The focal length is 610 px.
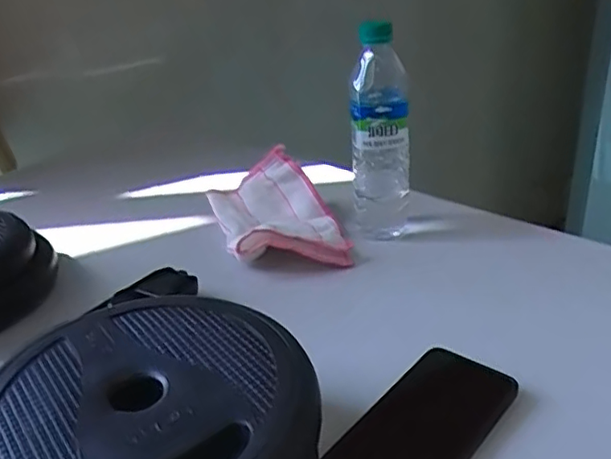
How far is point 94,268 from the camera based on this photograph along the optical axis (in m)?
0.676

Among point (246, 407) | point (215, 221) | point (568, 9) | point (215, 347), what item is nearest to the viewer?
point (246, 407)

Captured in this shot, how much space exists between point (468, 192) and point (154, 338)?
4.514ft

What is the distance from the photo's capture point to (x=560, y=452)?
40.0 cm

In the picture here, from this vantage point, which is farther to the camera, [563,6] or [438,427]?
[563,6]

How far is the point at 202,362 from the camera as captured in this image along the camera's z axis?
37.0cm

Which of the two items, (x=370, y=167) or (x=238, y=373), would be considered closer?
(x=238, y=373)

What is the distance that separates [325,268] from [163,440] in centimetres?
32.8

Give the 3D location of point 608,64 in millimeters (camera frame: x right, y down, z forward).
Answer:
(636, -347, 1282)

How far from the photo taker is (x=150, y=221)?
752 mm

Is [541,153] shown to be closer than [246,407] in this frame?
No

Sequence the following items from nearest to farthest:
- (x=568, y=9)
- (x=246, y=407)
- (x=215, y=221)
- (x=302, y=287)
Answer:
(x=246, y=407)
(x=302, y=287)
(x=215, y=221)
(x=568, y=9)

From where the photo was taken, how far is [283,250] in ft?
2.017

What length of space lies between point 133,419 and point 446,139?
4.596 ft

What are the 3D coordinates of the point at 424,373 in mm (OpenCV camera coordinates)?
(90, 109, 461)

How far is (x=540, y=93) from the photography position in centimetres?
158.8

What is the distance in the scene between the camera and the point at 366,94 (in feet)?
2.055

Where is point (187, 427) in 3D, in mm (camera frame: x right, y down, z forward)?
(-63, 106, 328)

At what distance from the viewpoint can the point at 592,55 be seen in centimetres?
128.9

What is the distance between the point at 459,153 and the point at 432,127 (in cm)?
10.0

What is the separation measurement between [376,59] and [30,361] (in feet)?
1.370

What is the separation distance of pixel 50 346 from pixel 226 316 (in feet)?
0.374

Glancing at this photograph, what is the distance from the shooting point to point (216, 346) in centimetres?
38.2
